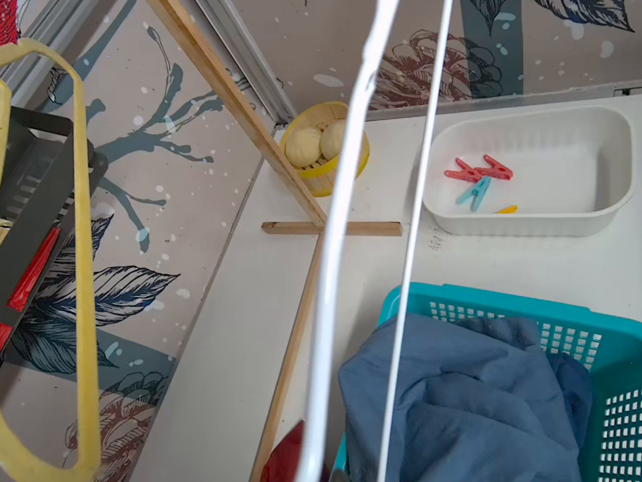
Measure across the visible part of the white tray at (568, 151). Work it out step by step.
Real span ≈ 17.0 cm
Edge pixels: (528, 114), (528, 235)
Span in pixels = 235 - 114 = 121 px
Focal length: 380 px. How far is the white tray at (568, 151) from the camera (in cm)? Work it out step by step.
Depth = focal length * real span / span in pixels = 380 * 17.0 / 121 = 53.4 cm
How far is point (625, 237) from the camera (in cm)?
47.1
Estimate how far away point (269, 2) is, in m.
0.689
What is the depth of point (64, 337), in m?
0.592
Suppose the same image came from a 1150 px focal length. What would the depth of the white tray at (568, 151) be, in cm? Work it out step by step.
Depth = focal length * real span / span in pixels = 1150 * 17.0 / 121 = 161.6 cm
